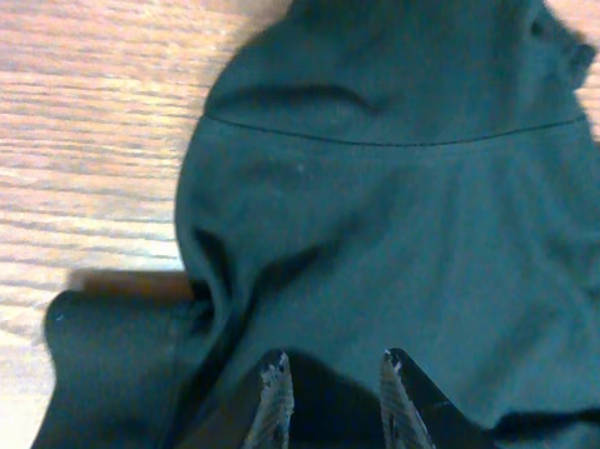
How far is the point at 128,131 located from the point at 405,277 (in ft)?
0.542

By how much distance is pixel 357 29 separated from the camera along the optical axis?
0.199 m

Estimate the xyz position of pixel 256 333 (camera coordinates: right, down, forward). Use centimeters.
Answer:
(-2.4, 6.0, 22.8)

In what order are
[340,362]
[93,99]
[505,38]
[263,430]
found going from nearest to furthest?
[263,430] < [505,38] < [93,99] < [340,362]

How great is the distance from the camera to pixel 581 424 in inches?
9.43

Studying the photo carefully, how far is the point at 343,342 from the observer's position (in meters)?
0.234

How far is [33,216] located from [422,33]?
0.720ft

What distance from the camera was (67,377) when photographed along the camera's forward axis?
224 millimetres

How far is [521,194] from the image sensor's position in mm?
217

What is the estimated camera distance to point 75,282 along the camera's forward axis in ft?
0.742

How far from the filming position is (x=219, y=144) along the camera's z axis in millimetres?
205

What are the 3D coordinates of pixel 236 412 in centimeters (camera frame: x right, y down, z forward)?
(-1.0, 3.0, 6.5)

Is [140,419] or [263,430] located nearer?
[263,430]

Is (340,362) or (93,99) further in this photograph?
(340,362)

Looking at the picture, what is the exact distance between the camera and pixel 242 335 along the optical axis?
0.746 feet

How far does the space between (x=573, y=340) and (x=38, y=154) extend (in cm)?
31.4

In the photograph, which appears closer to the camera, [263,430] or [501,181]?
[263,430]

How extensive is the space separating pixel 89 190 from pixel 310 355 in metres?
0.147

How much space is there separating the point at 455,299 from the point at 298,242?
98 mm

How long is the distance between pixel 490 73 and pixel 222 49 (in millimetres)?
134

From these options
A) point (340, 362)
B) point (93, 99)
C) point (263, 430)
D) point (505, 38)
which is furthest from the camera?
point (340, 362)

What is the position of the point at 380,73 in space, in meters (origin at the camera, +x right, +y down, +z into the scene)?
(0.041, -0.077, 0.203)

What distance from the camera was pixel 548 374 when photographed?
0.775ft
